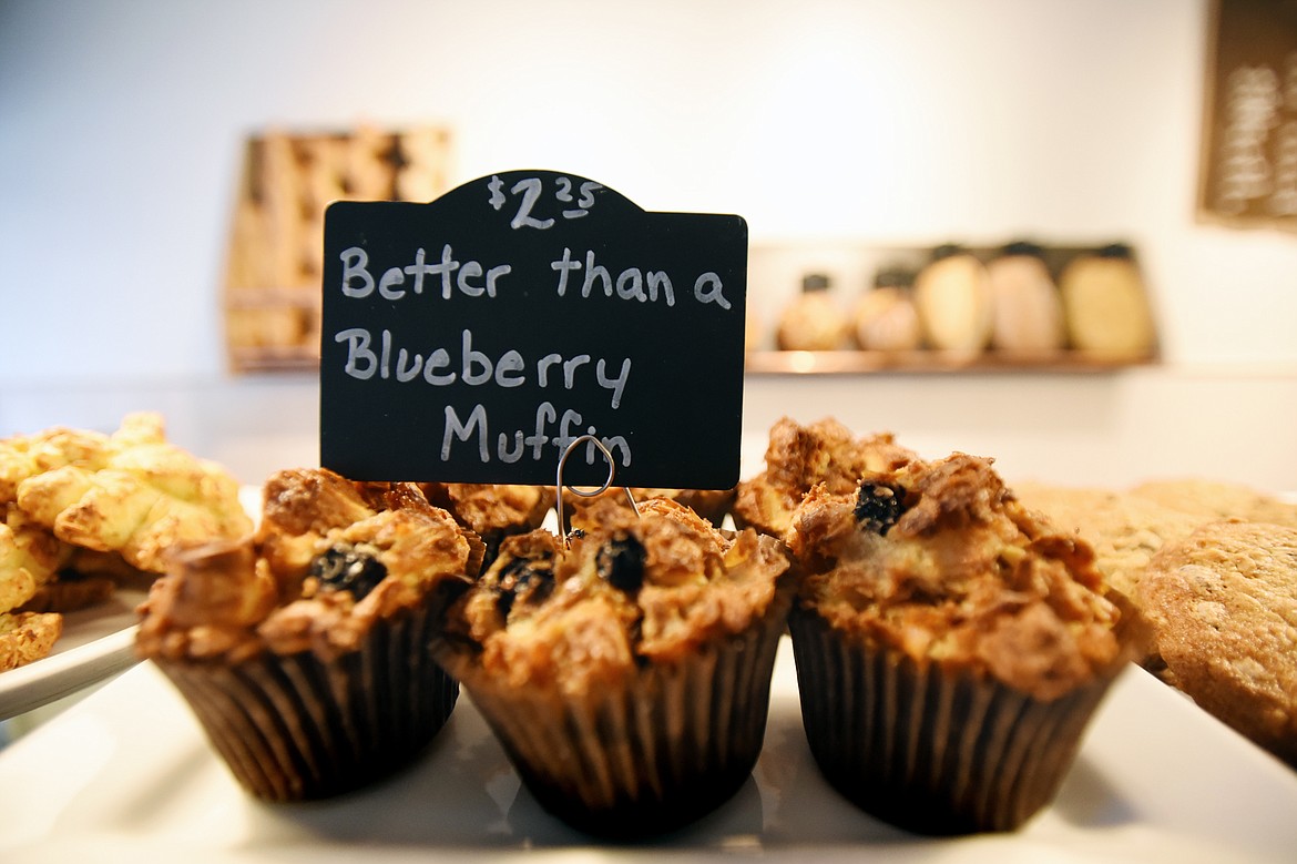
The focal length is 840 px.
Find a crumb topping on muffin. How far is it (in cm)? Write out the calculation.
Location: (613, 595)
Opposite edges: (448, 628), (785, 556)
Size in the image = √((785 − 448)² + (628 − 556)²) = 345 px
Actual size ≈ 7.5 cm
Depth = focal length × actual size / size in the image = 840 × 7.5 / 345 = 18.3 cm
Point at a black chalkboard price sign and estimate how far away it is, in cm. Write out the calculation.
Location: (531, 338)
Opposite edges: (325, 331), (741, 343)
Size in the image = √((741 − 325)² + (343 − 331)²) = 416 px
Actual size ≈ 10.5 cm
Depth = focal length × actual size / size in the image = 840 × 10.5 / 416 = 21.2 cm
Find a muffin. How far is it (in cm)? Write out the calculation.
Location: (947, 647)
Opposite edges: (902, 467), (993, 831)
Size in the image = √((993 − 902)² + (831 − 467)²) = 375 px
Actual size ≈ 8.1 cm
Depth = focal length × actual size / size in the image = 840 × 8.1 / 375 = 18.1 cm
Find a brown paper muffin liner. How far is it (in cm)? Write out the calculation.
Location: (931, 735)
Opposite edges: (799, 694), (1063, 774)
Size in the image = √((1063 − 799)² + (774 − 694)²) = 276 px
Actual size ≈ 5.9 cm
Depth = focal length × actual size / size in the image = 840 × 5.9 / 276 = 18.0 cm
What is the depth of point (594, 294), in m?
0.21
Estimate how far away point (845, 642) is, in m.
0.19
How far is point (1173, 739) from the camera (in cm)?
19.4
